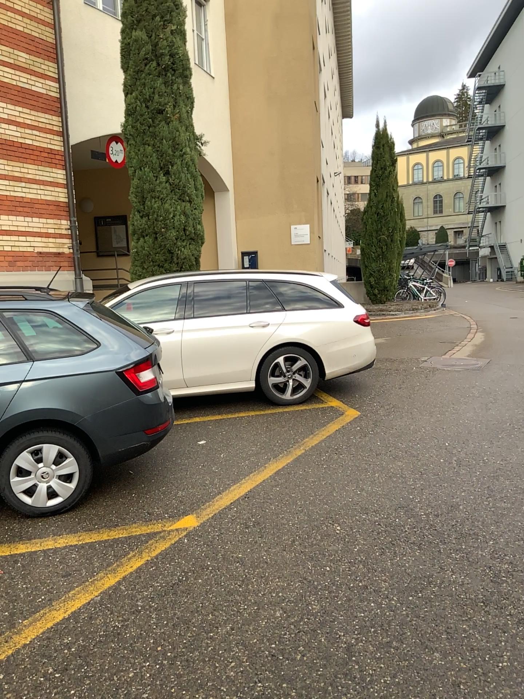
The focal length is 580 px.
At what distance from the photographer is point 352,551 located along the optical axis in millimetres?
3191

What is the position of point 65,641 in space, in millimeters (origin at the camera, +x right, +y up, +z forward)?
(-853, -1308, 2535)

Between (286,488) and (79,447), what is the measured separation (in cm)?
144

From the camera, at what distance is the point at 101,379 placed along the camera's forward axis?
12.6 feet

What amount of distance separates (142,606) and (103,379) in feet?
5.07

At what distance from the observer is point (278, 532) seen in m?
3.45

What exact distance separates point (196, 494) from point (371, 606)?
5.46 feet

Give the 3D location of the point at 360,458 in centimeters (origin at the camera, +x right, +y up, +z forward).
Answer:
(78, -92, 455)

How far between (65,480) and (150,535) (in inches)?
29.1

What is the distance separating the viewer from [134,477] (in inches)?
173

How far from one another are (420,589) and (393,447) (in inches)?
77.5

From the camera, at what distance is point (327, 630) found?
254 cm

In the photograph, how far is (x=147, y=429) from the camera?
162 inches

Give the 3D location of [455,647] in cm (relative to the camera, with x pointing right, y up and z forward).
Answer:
(81, -127, 241)

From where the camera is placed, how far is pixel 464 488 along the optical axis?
3951mm

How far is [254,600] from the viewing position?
2777 millimetres

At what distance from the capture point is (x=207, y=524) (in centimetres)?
359
